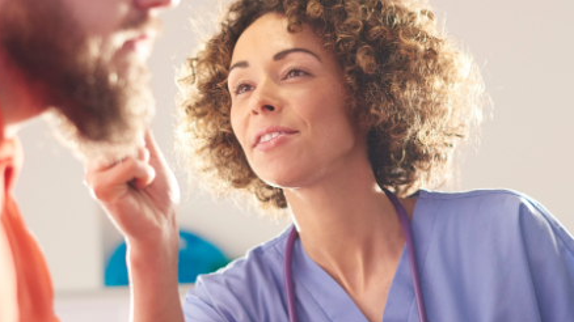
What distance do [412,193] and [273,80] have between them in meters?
0.30

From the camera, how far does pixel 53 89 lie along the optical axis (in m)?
0.58

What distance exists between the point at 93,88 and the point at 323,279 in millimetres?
689

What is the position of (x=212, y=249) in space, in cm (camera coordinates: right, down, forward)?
(-20, 24, 225)

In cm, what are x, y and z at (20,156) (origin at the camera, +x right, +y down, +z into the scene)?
(-20, 0, 64)

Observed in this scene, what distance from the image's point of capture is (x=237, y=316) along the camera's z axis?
1.19 meters

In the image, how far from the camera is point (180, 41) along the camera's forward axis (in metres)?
2.40

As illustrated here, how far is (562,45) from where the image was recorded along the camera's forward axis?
7.60 ft

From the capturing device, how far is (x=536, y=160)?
2292 millimetres

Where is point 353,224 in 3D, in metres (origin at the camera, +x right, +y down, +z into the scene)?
(0.10, 0.10, 1.24)

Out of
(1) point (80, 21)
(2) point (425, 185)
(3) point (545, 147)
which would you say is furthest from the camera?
(3) point (545, 147)

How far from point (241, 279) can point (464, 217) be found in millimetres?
344

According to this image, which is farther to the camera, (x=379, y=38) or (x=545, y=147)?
(x=545, y=147)

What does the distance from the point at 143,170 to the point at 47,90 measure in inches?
11.8

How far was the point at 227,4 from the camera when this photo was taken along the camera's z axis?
141cm

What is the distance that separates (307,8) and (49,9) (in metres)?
0.78

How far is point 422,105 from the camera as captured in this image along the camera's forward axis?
1334mm

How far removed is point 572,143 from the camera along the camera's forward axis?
89.5 inches

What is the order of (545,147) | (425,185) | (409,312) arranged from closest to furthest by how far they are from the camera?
1. (409,312)
2. (425,185)
3. (545,147)

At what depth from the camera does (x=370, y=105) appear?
1279 mm

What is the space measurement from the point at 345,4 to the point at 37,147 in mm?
1329

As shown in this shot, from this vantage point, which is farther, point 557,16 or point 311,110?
point 557,16

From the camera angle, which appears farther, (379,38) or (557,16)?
(557,16)
